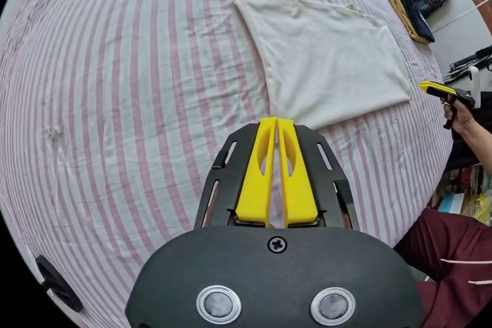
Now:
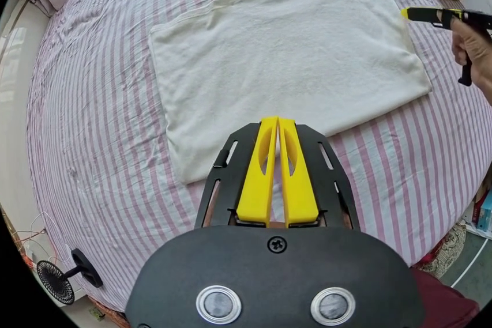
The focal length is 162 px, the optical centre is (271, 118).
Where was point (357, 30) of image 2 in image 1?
[377, 54]
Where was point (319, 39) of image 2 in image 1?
[360, 53]
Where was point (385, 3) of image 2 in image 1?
[388, 40]
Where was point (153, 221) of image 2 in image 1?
hidden
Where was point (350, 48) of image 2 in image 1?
[375, 64]
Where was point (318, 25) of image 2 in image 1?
[359, 45]
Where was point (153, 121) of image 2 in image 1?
[238, 77]
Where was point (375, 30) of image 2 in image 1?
[385, 56]
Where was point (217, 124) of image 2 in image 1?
[311, 91]
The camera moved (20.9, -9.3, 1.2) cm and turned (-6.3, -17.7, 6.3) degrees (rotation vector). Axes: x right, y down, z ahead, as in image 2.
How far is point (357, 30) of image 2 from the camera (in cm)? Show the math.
In image 1: (377, 54)
Lens distortion: too large to triangulate
Depth by eye: about 22.4 cm
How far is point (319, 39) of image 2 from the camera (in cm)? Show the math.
In image 1: (360, 53)
Lens distortion: too large to triangulate
Depth by eye: about 22.6 cm
